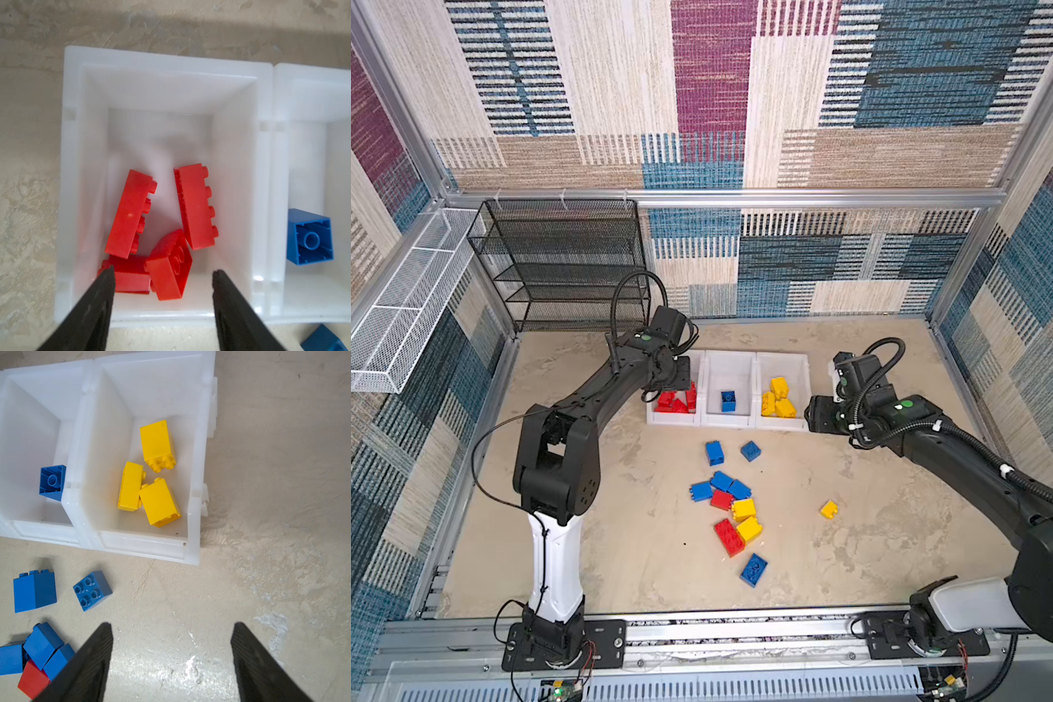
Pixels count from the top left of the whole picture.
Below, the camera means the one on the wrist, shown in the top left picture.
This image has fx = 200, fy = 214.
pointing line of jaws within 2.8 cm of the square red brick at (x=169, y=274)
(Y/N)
N.

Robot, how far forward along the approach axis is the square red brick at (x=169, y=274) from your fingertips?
Around 4 cm.

